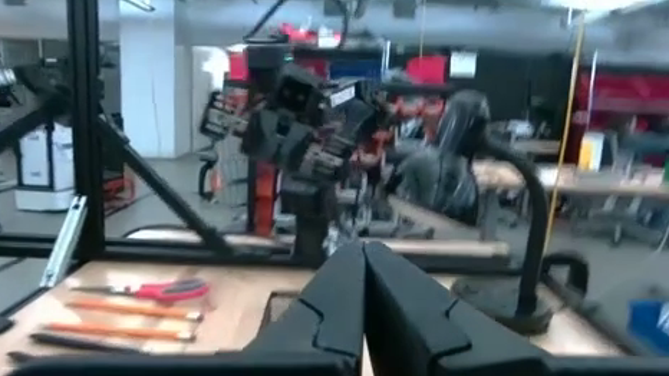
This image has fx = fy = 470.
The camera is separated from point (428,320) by 0.07m.
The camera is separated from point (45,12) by 3.98m.
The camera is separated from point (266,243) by 0.79m.
